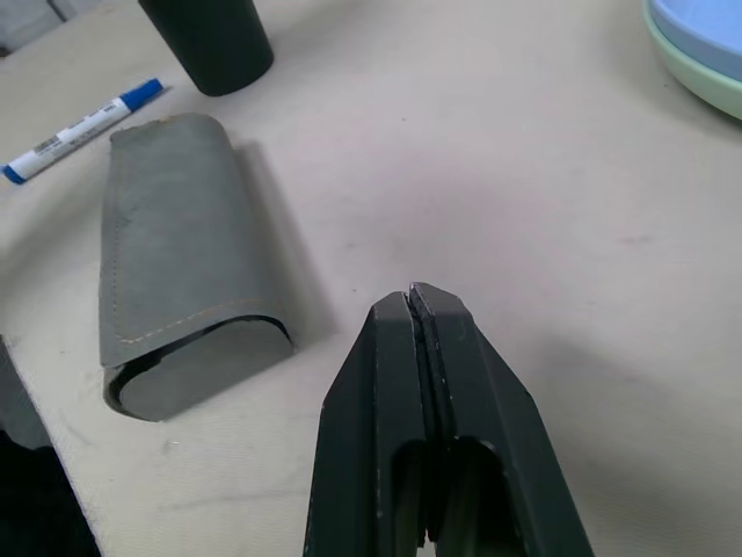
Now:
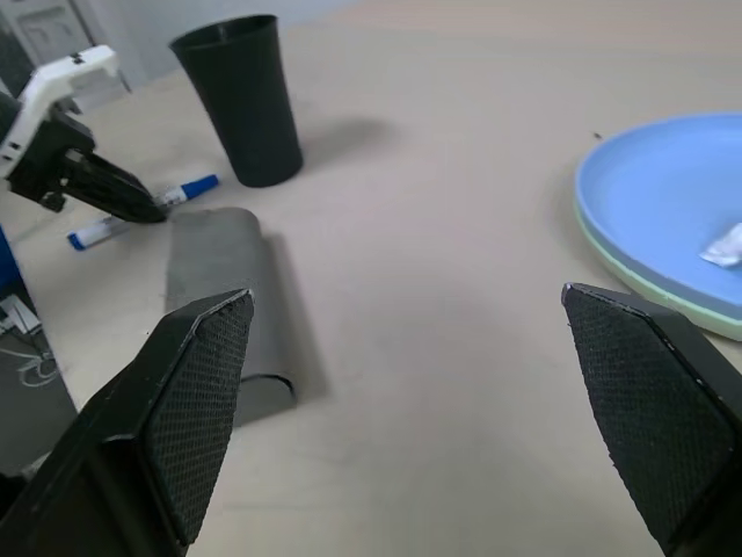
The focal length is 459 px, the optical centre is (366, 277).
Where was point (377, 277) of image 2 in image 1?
[382, 173]
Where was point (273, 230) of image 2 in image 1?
[245, 139]
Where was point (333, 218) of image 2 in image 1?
[317, 113]
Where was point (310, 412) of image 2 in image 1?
[314, 358]
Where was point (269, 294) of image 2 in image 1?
[242, 211]
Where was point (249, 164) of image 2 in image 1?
[207, 66]
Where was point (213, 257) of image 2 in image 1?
[165, 174]
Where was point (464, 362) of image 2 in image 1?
[518, 265]
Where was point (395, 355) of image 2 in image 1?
[421, 268]
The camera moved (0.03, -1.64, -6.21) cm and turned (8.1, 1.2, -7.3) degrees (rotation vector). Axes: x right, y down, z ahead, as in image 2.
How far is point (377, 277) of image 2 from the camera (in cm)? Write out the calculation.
Match in image 1: (382, 173)
Lens distortion: small
Without the rotation = (382, 173) rotated by (-8.1, -1.2, 7.3) degrees = (381, 242)
Parallax in y = 242 - 277 = -35 px
Pixels from centre = 242 - 277 = -35 px
Depth = (focal length · move down - pixels from centre · move ahead) / parallax = (459 · (-1.64) - (-35) · (-6.21)) / (-35) = (-752.76 - 217.35) / (-35) = -970.11 / (-35) = 27.7 cm
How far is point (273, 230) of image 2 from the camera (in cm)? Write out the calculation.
Match in image 1: (245, 139)
Lens distortion: small
Without the rotation = (245, 139) rotated by (-8.1, -1.2, 7.3) degrees = (253, 192)
Parallax in y = 192 - 230 = -38 px
Pixels from centre = 192 - 277 = -85 px
Depth = (focal length · move down - pixels from centre · move ahead) / parallax = (459 · (-1.64) - (-85) · (-6.21)) / (-38) = (-752.76 - 527.85) / (-38) = -1280.61 / (-38) = 33.7 cm
